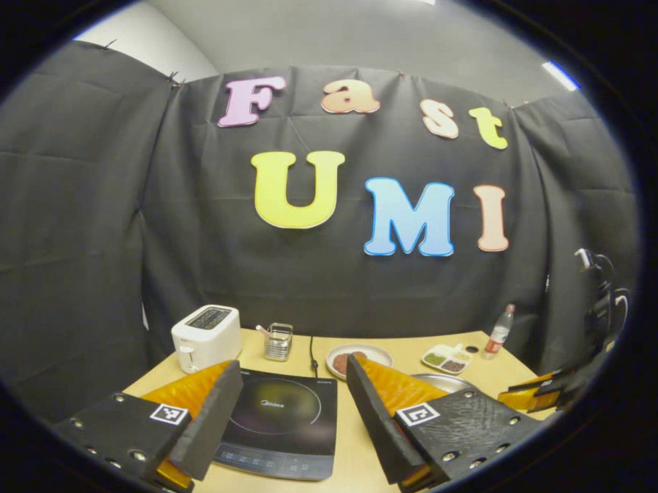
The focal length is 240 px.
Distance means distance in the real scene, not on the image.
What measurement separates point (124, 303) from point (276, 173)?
89.0 cm

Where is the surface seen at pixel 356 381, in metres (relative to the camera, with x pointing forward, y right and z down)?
(0.121, 0.020, 0.095)

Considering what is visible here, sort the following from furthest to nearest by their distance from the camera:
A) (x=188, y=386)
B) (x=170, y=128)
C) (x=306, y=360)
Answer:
1. (x=170, y=128)
2. (x=306, y=360)
3. (x=188, y=386)

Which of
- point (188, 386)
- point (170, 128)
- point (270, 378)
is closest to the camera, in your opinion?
point (188, 386)

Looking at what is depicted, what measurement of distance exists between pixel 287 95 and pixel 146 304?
1.328 metres

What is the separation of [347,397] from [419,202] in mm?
793

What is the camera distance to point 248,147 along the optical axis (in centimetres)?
82.7

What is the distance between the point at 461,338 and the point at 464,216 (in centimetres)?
57.9

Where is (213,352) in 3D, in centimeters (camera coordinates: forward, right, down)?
(48.7, -28.9, 31.5)

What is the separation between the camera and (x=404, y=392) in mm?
94

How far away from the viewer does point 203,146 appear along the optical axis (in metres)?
0.820

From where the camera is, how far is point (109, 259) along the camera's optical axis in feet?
1.968

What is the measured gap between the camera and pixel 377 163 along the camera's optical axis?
84.0cm

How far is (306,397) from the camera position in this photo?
17.28 inches

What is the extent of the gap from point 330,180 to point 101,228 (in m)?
0.935

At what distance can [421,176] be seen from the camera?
0.846 meters

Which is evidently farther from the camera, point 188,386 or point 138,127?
point 138,127

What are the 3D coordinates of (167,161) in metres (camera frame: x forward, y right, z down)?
(0.817, -0.731, -0.460)

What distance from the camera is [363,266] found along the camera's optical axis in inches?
34.29

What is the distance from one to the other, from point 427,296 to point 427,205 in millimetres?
414

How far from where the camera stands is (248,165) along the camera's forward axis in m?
0.833

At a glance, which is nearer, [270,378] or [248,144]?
[270,378]

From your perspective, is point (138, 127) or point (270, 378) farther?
point (138, 127)
